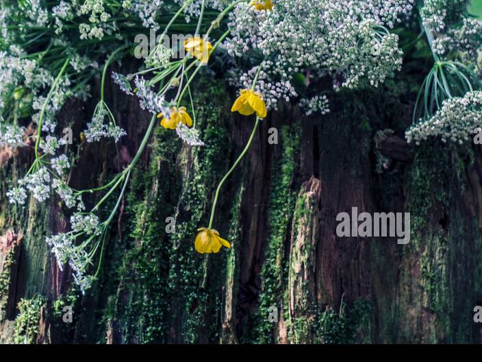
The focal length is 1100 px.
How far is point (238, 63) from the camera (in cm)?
63.2
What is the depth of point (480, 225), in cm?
63.8
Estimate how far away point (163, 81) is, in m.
0.62
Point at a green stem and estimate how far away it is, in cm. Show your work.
Location: (231, 171)
Endpoints: (209, 227), (259, 118)
Span in pixels = √((259 − 209)² + (227 − 118)²) = 120 px
Actual span ≈ 6.4 cm
Depth = focal length × actual span ÷ span in pixels = 1100 × 6.4 ÷ 120 = 58.7 cm
